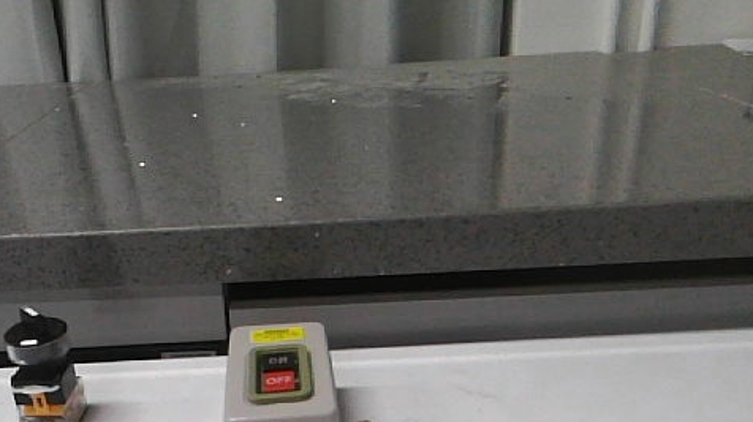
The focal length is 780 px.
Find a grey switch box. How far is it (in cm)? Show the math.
Pixel: (283, 419)
Edge pixels: (225, 406), (337, 406)
Apparent size = 337 - 225 = 112 px
Real size ≈ 5.6 cm
Distance from the camera = focal length * real size / apparent size = 780 * 5.6 / 112 = 39.0 cm
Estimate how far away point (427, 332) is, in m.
0.53
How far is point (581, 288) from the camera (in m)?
0.52
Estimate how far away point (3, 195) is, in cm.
57.6
